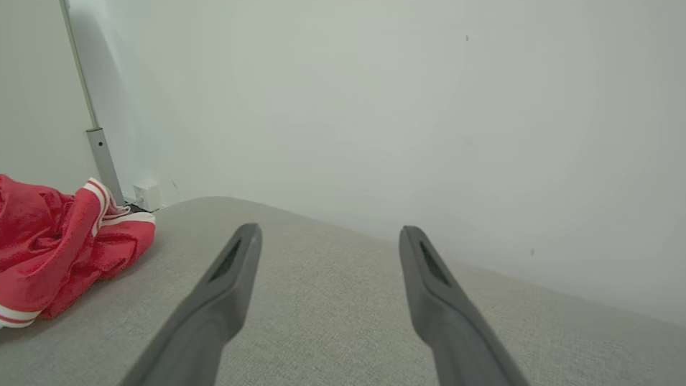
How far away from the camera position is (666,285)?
51.1cm

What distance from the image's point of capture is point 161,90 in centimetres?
99.8

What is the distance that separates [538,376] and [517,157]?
0.393 meters

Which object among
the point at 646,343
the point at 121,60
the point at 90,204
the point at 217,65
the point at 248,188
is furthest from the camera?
the point at 121,60

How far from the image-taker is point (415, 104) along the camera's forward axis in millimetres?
625

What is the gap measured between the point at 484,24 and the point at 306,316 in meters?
0.488

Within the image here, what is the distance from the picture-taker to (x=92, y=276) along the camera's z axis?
1.125 ft

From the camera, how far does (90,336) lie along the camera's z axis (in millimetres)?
292

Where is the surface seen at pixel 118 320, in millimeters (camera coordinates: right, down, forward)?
(-207, 117, 309)

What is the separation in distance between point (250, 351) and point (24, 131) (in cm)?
101.0

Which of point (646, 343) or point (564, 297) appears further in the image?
point (564, 297)

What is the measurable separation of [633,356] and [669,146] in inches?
13.12

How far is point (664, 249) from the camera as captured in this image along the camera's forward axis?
0.499m

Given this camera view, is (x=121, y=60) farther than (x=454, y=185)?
Yes

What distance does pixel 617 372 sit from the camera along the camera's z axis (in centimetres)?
25.3

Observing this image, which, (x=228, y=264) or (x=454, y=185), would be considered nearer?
(x=228, y=264)

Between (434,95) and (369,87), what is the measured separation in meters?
0.123

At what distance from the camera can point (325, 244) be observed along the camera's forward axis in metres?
0.437

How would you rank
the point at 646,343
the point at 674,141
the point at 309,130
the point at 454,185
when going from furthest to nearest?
the point at 309,130 > the point at 454,185 > the point at 674,141 > the point at 646,343

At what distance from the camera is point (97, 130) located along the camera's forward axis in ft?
3.371

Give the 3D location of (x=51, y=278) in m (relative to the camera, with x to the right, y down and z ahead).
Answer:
(-0.262, 0.076, 0.299)

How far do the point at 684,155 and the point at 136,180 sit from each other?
1.406m

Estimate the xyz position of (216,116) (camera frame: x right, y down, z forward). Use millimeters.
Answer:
(-327, -198, 909)
